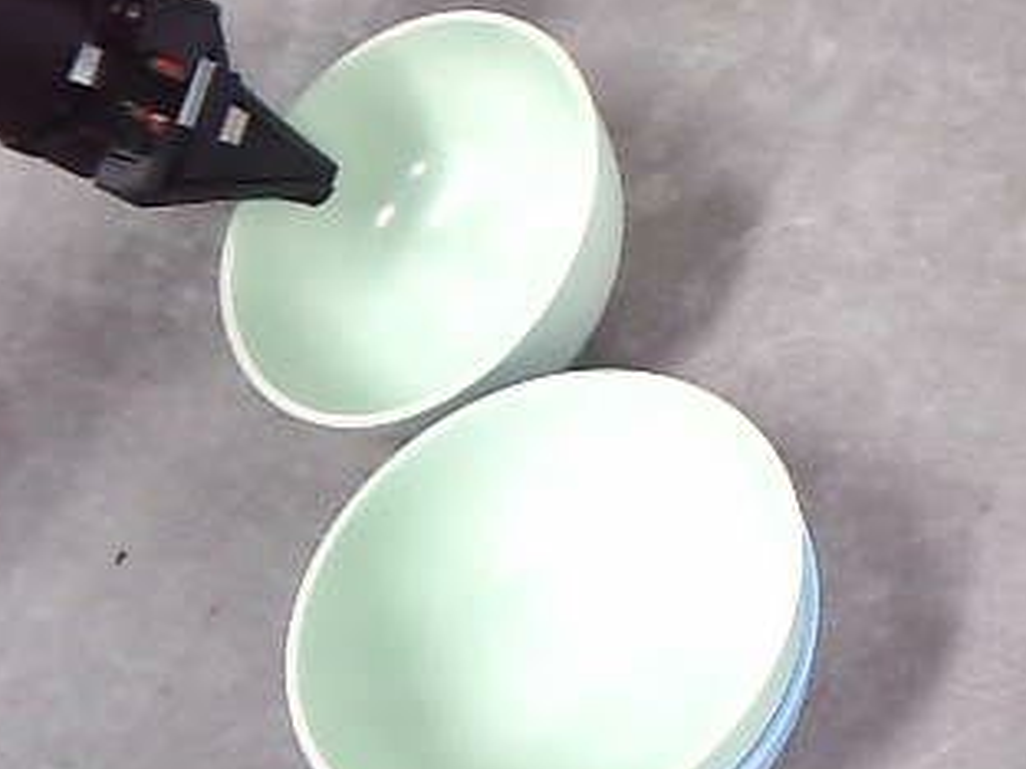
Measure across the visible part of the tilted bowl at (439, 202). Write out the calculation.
Actual span ≈ 12.8 cm
Opposite edges: (223, 290), (612, 147)
Span in pixels = √((612 - 223)² + (290 - 147)²) = 414 px
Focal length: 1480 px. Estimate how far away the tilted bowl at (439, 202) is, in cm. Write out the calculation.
Distance = focal length × actual span / span in pixels = 1480 × 12.8 / 414 = 45.8 cm
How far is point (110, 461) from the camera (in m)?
0.506
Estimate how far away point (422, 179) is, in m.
0.503
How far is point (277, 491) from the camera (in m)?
0.485
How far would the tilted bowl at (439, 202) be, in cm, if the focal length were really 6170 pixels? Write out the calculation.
Distance = focal length × actual span / span in pixels = 6170 × 12.8 / 414 = 190.8 cm
